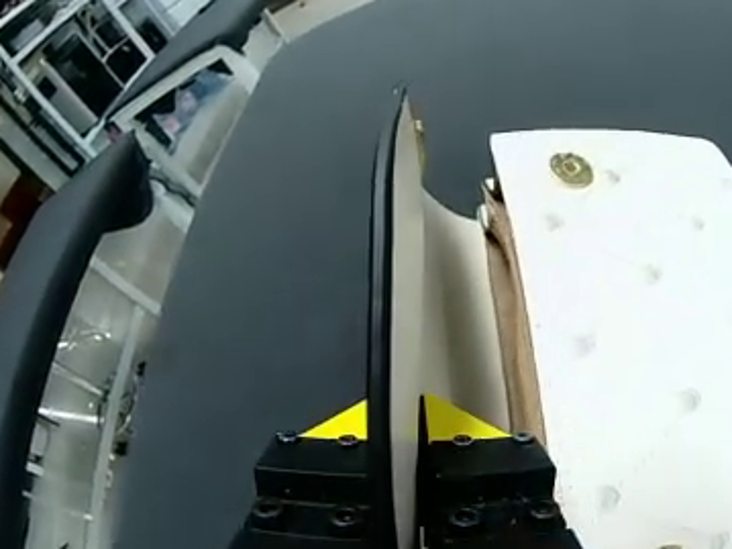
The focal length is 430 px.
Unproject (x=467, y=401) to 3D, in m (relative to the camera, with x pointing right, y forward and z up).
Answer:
(0.034, 0.139, -0.043)

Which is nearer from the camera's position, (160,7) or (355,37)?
(355,37)

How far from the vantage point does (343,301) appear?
0.297m

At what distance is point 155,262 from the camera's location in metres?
2.174

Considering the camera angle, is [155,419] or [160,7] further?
[160,7]

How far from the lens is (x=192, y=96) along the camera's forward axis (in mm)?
3571

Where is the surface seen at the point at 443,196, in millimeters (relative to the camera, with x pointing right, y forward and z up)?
(55, 301, 55)

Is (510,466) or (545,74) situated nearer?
(510,466)

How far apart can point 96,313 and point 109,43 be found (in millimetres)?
2843

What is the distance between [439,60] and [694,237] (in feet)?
1.182

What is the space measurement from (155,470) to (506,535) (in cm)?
32.9

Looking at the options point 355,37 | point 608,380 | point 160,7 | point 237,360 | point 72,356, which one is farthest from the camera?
point 160,7

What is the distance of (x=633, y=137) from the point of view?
0.509 feet

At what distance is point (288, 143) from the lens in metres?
0.459

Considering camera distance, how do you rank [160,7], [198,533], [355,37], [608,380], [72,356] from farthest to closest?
[160,7]
[72,356]
[355,37]
[198,533]
[608,380]

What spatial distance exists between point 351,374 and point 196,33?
167.6cm

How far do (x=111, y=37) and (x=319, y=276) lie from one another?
4.408 meters

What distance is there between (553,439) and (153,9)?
202.32 inches

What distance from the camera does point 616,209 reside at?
139 millimetres

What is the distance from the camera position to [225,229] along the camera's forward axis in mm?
428

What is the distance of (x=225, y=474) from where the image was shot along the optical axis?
0.873 feet

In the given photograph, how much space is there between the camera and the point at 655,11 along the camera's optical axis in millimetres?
298

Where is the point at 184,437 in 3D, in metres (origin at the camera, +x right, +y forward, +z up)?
(-0.144, 0.303, -0.130)
